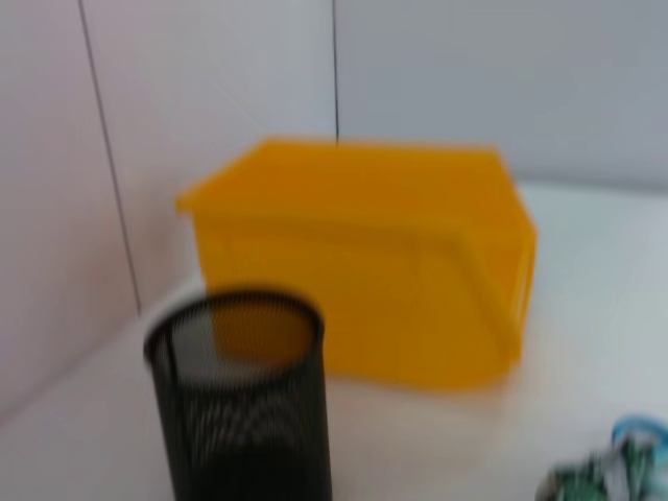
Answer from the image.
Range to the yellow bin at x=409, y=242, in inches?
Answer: Approx. 14.2 inches
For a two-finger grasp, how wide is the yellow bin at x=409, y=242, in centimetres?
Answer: Approx. 22.3 centimetres
